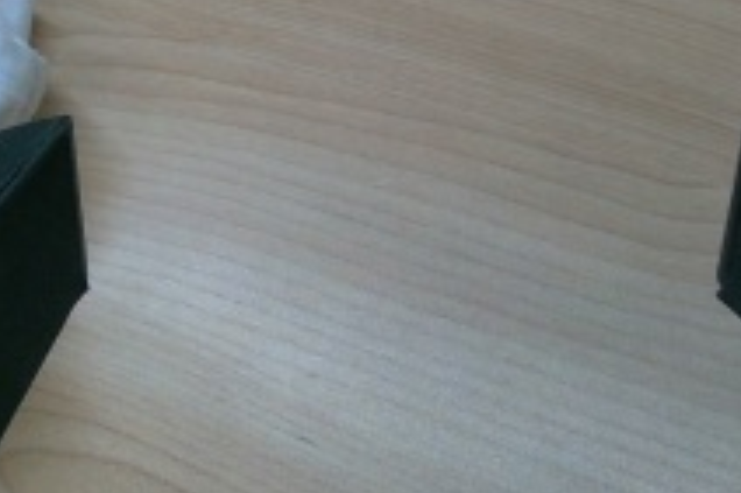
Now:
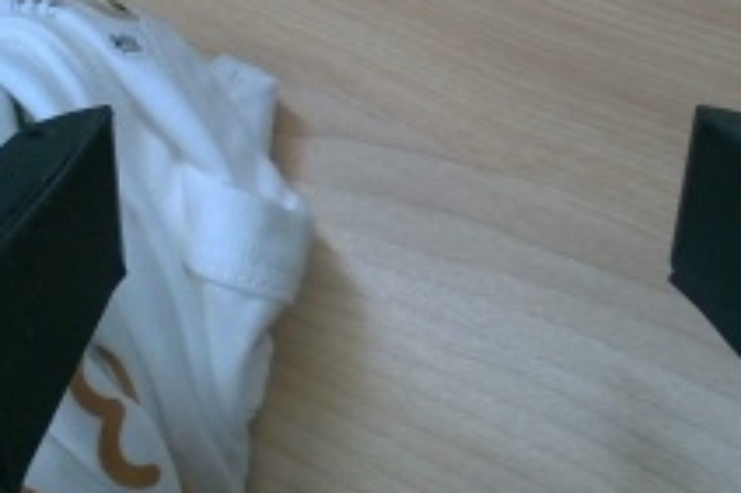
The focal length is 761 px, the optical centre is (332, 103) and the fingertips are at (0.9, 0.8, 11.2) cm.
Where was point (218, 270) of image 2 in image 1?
out of view
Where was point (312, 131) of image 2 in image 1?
[64, 33]
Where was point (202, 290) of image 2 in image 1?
out of view
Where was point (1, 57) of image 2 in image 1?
out of view
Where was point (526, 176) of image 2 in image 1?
[207, 41]
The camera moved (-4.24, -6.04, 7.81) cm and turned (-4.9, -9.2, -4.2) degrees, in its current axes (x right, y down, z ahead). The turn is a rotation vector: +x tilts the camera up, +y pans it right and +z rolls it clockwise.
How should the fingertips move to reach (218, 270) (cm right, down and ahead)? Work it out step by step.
In image 1: out of view, so can't triangulate
Depth by eye: about 13.6 cm
Right of the camera = (x - centre x) * depth / focal length = (218 - 332) * 13.6 / 761 = -2.0 cm
Down from the camera = (y - centre y) * depth / focal length = (270 - 103) * 13.6 / 761 = 3.0 cm
Offset = (right, down, depth) - fingertips = (-2.0, 3.0, 13.6) - (0.9, 0.8, 11.2) = (-2.9, 2.2, 2.4) cm
Between the fingers? no
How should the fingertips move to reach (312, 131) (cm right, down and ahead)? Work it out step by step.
In image 1: (64, 33)
Lens distortion: small
With the camera's turn undone = (64, 33) rotated by (4.9, 9.2, 4.2) degrees = (201, -44)
Disparity in y = -44 - 131 = -175 px
Pixels from centre = -44 - 103 = -147 px
Depth = (focal length * move down - pixels from centre * move ahead) / disparity = (761 * (-6.04) - (-147) * 7.81) / (-175) = (-4596.44 - (-1148.07)) / (-175) = -3448.37 / (-175) = 19.7 cm
Right of the camera = (x - centre x) * depth / focal length = (312 - 332) * 19.7 / 761 = -0.5 cm
Down from the camera = (y - centre y) * depth / focal length = (131 - 103) * 19.7 / 761 = 0.7 cm
Offset = (right, down, depth) - fingertips = (-0.5, 0.7, 19.7) - (0.9, 0.8, 11.2) = (-1.4, -0.1, 8.5) cm
Between the fingers? no
